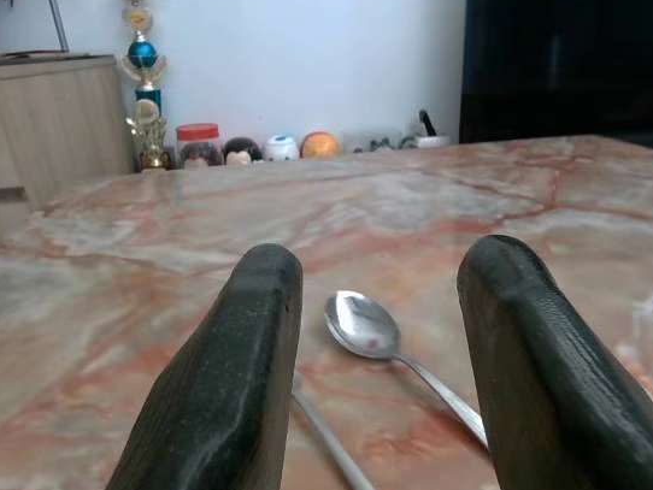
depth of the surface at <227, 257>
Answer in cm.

About 44.8 centimetres.

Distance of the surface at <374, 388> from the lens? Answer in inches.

The surface at <374, 388> sits about 10.5 inches away.

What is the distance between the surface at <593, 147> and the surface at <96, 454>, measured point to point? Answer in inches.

My estimate is 31.5 inches.

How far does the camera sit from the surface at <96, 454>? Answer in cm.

Close to 23.9 centimetres.

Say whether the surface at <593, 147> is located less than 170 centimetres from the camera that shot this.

yep

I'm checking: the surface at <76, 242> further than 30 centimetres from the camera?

yep

